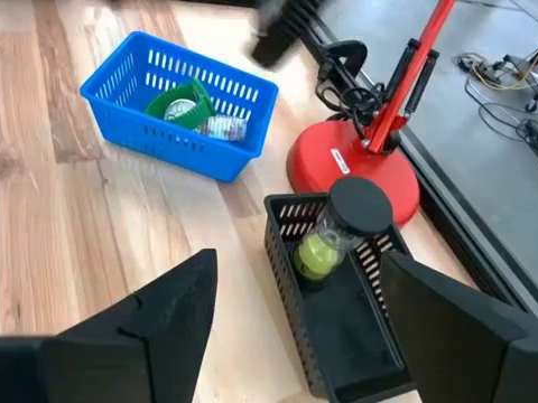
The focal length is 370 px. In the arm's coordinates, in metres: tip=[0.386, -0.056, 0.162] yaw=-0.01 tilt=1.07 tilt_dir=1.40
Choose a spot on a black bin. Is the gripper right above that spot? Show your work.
Black bin: pixel (348, 348)
Spot straight below the gripper: (204, 393)
Offset right in the image ≈ 0.110 m
Offset up in the image ≈ 0.040 m
Image right, in the arm's axes = (cos(yaw), sin(yaw)) = (cos(-0.01), sin(-0.01)) = (1.000, -0.010)
Image up, in the arm's axes = (-sin(yaw), cos(yaw)) = (0.010, 1.000)
Move = offset right * image right + offset up * image up = 0.110 * (1.000, -0.010) + 0.040 * (0.010, 1.000) = (0.110, 0.039) m
New position = tip + move = (0.386, -0.056) + (0.110, 0.039) = (0.496, -0.017) m
Length of the move = sqrt(0.110^2 + 0.039^2) = 0.117 m
Lined up (within 0.02 m)? 0.117 >= 0.02, so no
